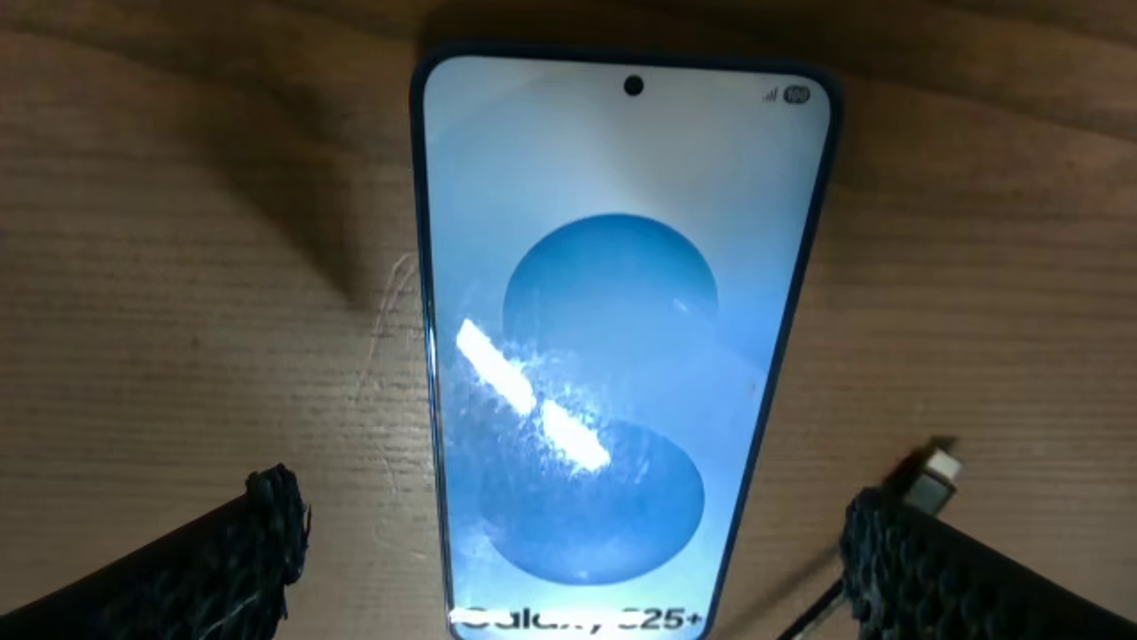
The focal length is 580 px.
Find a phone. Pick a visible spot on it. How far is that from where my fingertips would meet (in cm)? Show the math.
Where the fingertips would meet: pixel (566, 525), depth ≈ 9.5 cm
Phone: pixel (622, 171), depth ≈ 10.4 cm
Forward = object depth − fingertip depth = 10.4 − 9.5 = 0.9 cm
Right of the fingertips ≈ 1.0 cm
Down from the fingertips ≈ -6.0 cm
Total distance = √(forward² + right² + down²) = √(0.9² + 1.0² + (-6.0)²) = 6.1 cm
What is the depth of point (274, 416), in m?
0.132
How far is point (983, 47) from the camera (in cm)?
10.4
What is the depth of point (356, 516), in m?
0.147
